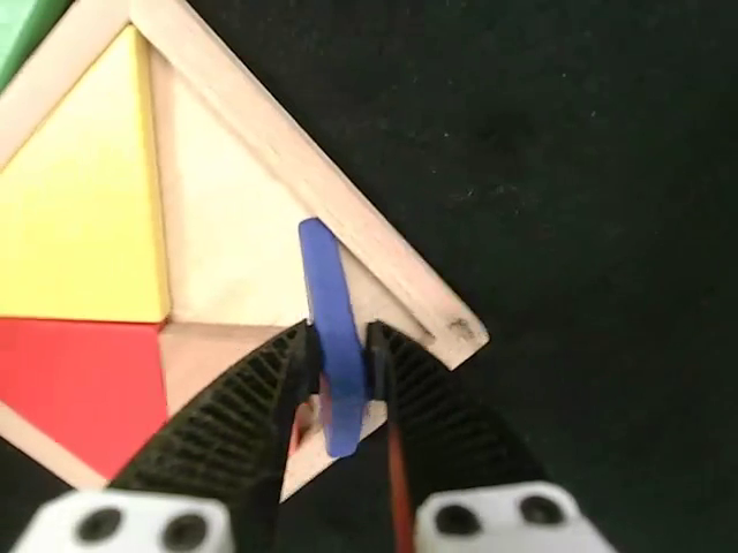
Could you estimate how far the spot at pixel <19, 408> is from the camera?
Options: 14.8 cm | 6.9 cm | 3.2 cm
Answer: 14.8 cm
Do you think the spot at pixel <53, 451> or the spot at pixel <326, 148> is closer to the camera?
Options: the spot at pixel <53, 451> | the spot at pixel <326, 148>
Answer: the spot at pixel <326, 148>
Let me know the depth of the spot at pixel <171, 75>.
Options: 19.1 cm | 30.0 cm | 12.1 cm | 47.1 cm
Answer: 12.1 cm
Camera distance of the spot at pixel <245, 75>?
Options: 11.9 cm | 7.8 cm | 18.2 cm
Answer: 11.9 cm
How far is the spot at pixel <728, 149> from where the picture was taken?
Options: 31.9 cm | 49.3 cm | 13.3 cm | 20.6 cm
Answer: 13.3 cm
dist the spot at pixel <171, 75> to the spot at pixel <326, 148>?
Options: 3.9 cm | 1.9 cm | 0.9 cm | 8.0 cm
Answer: 3.9 cm
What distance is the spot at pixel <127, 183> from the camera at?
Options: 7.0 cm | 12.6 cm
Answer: 12.6 cm
